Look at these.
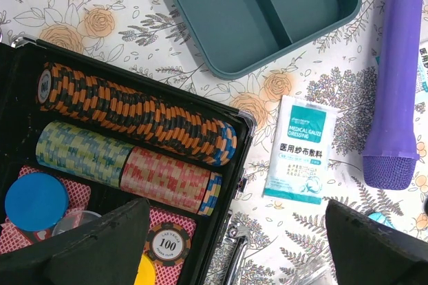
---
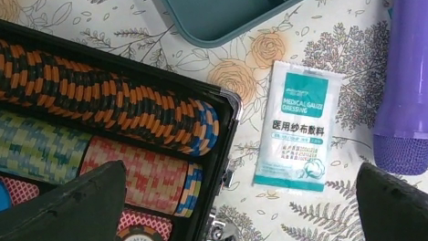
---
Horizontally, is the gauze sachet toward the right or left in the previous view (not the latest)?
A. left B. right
B
